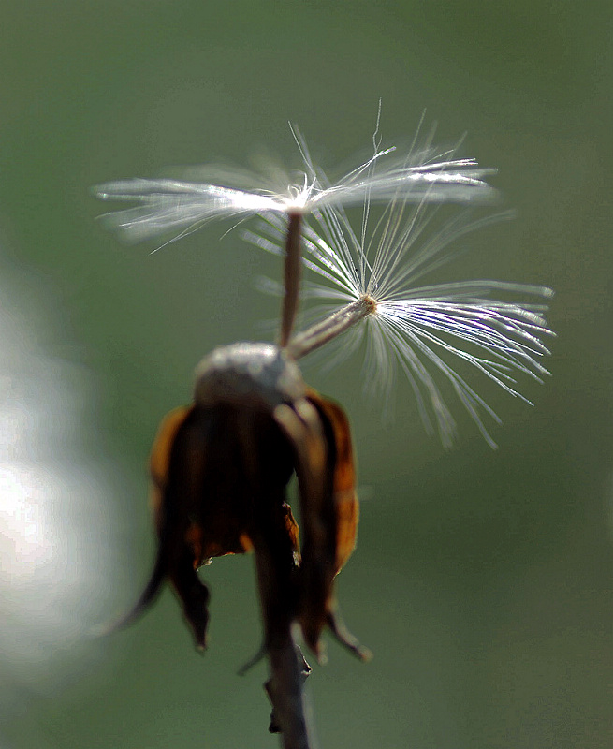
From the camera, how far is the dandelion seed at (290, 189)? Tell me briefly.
4.1 cm from the camera.
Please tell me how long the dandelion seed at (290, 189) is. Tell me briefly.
I'd say 1.4 cm.
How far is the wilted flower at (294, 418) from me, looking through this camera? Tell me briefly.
It's 3.1 cm away.
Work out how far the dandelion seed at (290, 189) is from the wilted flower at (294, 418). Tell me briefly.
I get 1.3 cm.
